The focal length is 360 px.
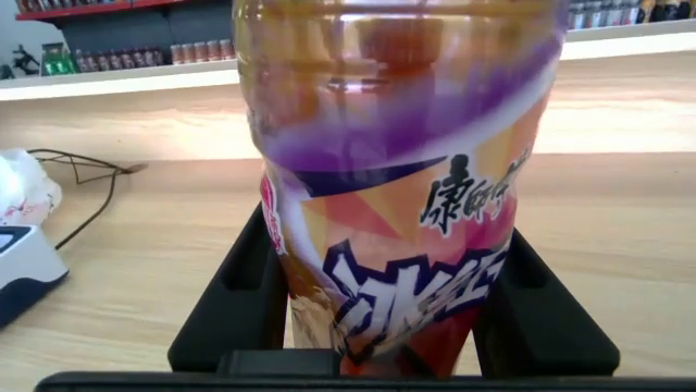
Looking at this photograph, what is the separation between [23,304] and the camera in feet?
1.167

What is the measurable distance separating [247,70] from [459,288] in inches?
2.37

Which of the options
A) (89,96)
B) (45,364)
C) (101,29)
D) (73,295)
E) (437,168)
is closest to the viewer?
(437,168)

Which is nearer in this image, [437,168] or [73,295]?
[437,168]

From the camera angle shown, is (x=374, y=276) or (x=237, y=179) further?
(x=237, y=179)

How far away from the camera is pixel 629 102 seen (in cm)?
47.2

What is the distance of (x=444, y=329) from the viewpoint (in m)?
0.081

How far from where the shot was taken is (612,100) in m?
0.475

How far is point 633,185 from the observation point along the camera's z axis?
0.445 meters

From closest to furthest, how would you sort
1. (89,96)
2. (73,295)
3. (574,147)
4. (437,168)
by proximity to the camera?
(437,168)
(73,295)
(574,147)
(89,96)

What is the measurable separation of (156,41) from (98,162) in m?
1.701

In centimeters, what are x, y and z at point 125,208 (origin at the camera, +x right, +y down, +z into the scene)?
(-33.9, 2.3, 54.2)

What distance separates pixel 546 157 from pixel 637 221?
0.536 ft

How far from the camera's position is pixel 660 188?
437 mm

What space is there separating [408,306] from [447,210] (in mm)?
23

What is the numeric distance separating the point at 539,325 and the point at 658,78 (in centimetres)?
55.1

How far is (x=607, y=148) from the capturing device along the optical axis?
0.510 m

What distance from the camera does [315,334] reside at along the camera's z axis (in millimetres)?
89

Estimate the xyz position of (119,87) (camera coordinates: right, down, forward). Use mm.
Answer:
(-345, -159, 536)

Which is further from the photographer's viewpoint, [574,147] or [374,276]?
[574,147]

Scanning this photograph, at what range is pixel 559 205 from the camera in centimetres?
42.6

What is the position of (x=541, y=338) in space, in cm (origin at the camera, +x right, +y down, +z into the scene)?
(3.7, 2.8, 6.8)

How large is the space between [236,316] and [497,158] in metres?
0.059
